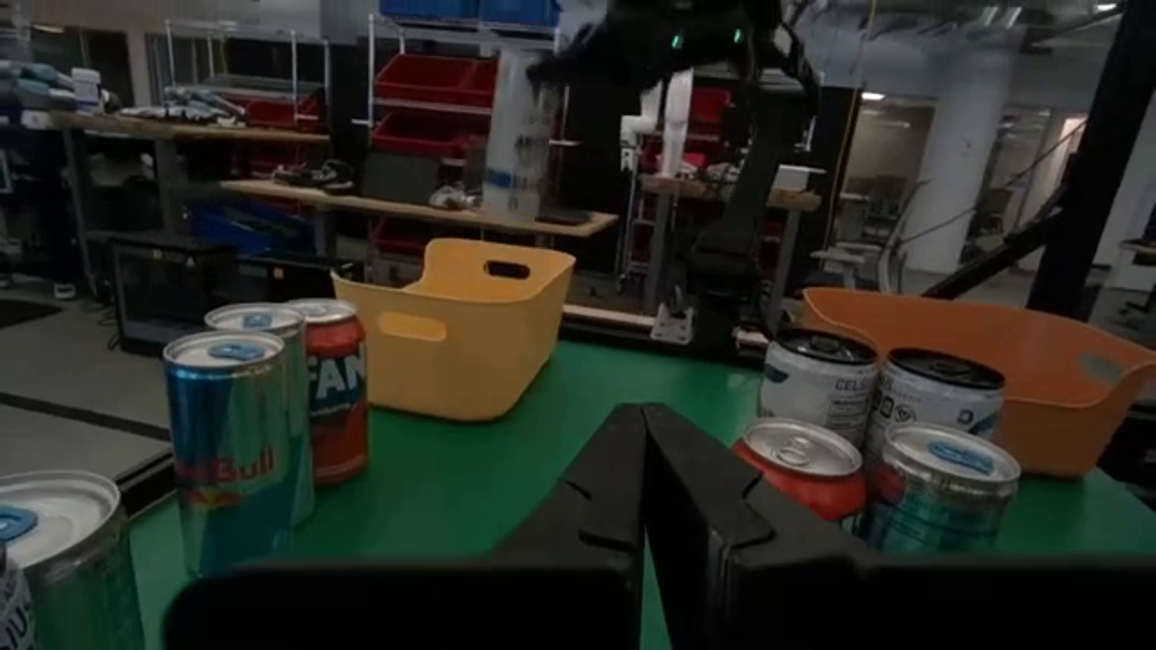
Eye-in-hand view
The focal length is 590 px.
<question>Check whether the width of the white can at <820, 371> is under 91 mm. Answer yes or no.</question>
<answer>Yes.</answer>
